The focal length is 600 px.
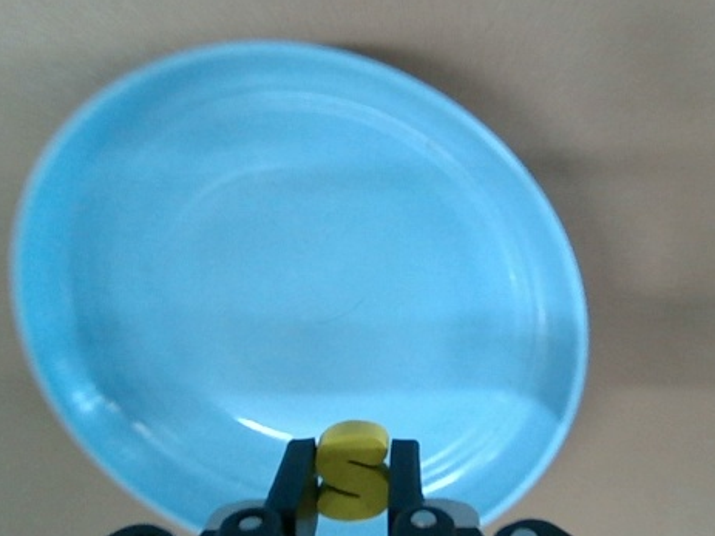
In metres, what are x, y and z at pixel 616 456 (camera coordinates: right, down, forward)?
(0.101, 0.073, 0.228)

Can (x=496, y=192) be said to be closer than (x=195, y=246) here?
Yes

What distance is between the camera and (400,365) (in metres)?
0.22

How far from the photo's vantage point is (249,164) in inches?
7.97

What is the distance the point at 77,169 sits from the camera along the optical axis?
7.90 inches

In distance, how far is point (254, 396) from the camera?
0.789ft

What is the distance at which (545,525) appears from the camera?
11.2 centimetres

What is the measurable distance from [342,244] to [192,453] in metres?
0.11

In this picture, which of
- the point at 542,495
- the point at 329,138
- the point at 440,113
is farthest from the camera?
the point at 542,495

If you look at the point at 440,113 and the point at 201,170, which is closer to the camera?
the point at 440,113

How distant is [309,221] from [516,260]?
0.07 meters

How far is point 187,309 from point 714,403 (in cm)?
19.8

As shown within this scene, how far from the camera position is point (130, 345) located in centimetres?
23.8

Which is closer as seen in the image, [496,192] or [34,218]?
[496,192]

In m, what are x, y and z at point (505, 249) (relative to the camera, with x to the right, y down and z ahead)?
(0.049, -0.006, 0.194)

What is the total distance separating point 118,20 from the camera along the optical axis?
0.20 metres

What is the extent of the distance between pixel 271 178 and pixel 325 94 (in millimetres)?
36

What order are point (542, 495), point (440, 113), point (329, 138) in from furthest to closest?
point (542, 495) → point (329, 138) → point (440, 113)

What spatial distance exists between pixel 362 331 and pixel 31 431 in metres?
0.17

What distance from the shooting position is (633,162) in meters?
0.18

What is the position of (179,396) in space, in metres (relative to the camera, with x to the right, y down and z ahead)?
(-0.071, 0.051, 0.245)

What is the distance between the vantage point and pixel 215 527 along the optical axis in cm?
13.0

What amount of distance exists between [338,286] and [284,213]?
0.03m
